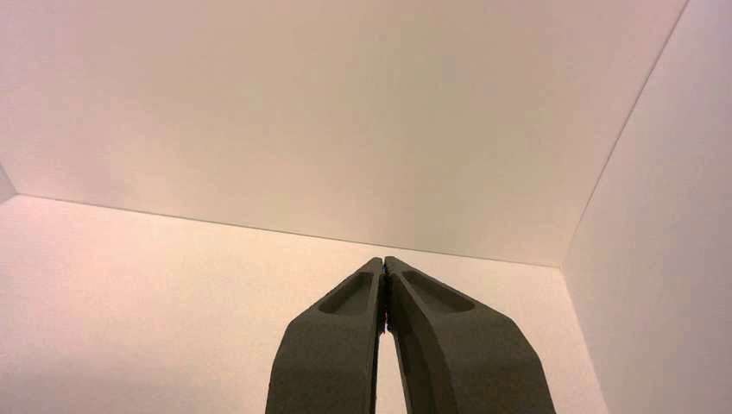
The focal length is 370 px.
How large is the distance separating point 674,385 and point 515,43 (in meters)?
0.446

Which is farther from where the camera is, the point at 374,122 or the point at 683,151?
the point at 374,122

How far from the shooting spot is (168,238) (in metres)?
0.699

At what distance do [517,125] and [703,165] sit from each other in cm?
21.6

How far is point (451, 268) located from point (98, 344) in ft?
1.839

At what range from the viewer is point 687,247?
404mm

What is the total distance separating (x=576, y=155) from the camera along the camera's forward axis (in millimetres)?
550

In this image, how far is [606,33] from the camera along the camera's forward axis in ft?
1.510

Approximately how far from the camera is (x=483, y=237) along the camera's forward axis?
0.657 m

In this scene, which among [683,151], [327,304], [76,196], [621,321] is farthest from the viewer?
[76,196]

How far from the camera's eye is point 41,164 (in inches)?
29.07

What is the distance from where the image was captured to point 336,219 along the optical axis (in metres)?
0.689

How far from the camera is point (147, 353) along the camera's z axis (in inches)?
20.09

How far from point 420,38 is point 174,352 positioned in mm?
554

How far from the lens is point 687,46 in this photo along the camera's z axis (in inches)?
16.82

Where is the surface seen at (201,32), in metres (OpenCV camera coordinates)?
(-0.241, -0.256, 0.541)

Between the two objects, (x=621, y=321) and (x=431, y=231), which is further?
(x=431, y=231)

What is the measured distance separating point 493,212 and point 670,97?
10.95 inches

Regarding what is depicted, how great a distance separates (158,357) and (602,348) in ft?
2.054

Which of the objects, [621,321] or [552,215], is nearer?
[621,321]

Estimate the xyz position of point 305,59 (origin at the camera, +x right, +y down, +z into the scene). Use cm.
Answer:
(-8.6, -21.4, 53.6)

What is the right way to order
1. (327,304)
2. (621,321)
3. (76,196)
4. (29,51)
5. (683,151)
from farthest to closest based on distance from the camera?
1. (76,196)
2. (29,51)
3. (621,321)
4. (683,151)
5. (327,304)

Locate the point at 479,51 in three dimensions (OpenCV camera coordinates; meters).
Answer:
(0.156, -0.208, 0.494)
